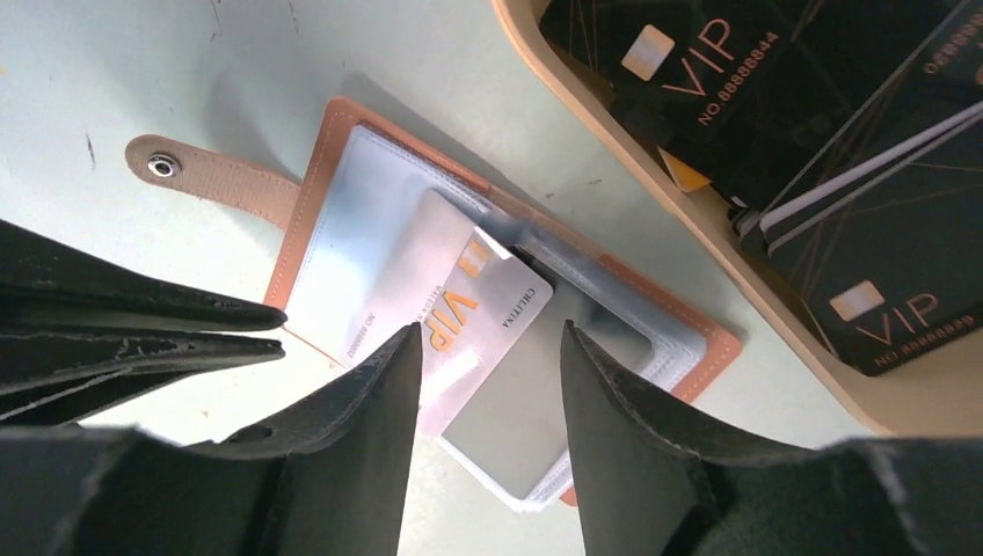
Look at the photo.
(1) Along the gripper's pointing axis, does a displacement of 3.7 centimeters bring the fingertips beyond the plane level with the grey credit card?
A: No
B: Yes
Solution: B: Yes
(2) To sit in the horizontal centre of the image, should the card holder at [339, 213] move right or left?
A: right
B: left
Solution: A: right
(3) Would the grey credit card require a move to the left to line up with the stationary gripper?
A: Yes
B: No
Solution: B: No
